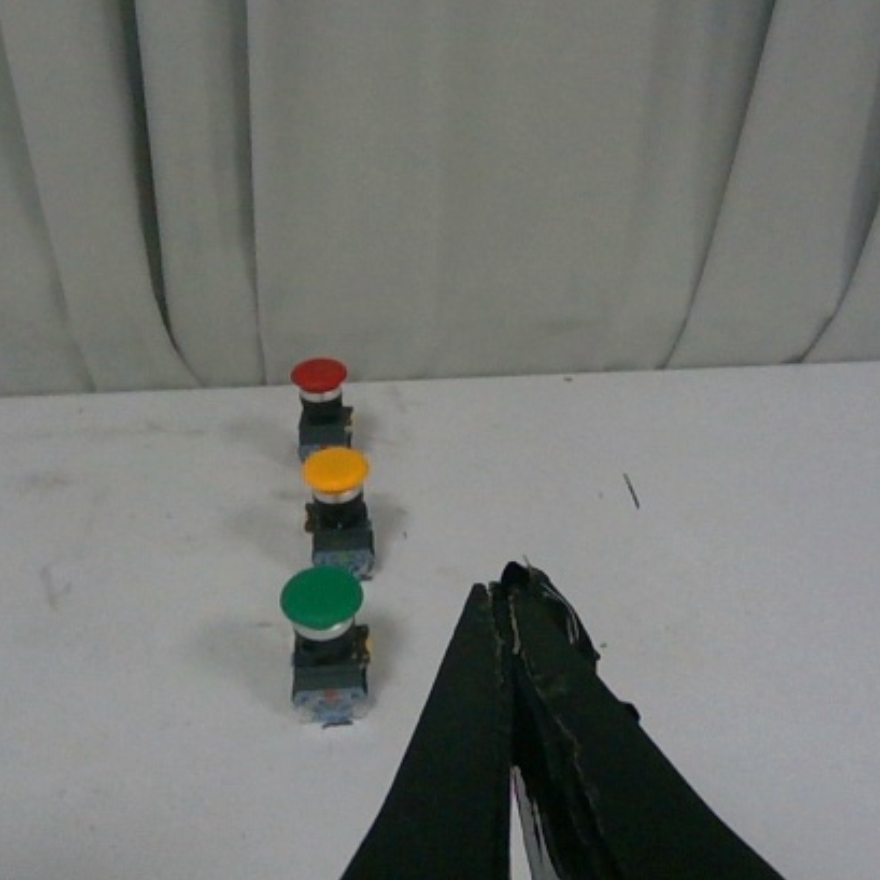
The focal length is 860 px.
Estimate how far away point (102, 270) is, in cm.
62.6
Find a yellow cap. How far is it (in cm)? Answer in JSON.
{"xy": [334, 472], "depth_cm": 47.7}
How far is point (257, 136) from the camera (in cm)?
56.8
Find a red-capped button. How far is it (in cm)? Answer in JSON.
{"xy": [315, 375], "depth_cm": 57.7}
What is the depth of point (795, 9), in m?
0.527
